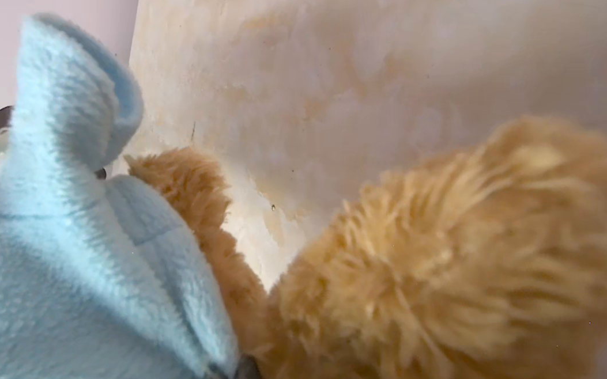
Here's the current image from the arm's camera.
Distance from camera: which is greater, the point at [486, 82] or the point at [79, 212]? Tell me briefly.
Farther: the point at [486, 82]
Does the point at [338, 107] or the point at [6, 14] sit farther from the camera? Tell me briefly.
Farther: the point at [6, 14]
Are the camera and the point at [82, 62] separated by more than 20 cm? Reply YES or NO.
NO
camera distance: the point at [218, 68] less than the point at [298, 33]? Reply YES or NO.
NO
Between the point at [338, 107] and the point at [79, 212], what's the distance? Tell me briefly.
Around 15.5 cm, point to point.
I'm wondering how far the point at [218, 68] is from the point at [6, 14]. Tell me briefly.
Just about 42.4 cm.
